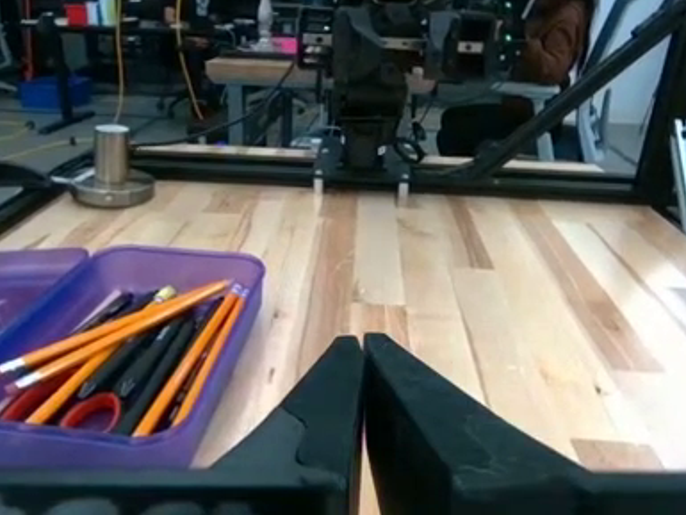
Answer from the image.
Operator: What is the range offset of the spot at [685, 351] behind the orange pencils at pixel [125, 335]? Use cm.
Robot: ~7cm
Operator: Depth estimate for the red-handled scissors at pixel [88, 414], please. Use cm.
Robot: ~32cm
Operator: Where along the depth axis is the spot at [129, 380], counting from the camera? Use cm.
Robot: ~33cm
Operator: What's the range from the camera to the spot at [266, 18]? Use cm.
Robot: ~221cm
Operator: From where this photo was taken, how far away is the spot at [499, 286]? Use cm.
Robot: ~51cm
Operator: How far off is the spot at [432, 482] from whoever took this picture? Use cm.
Robot: ~7cm
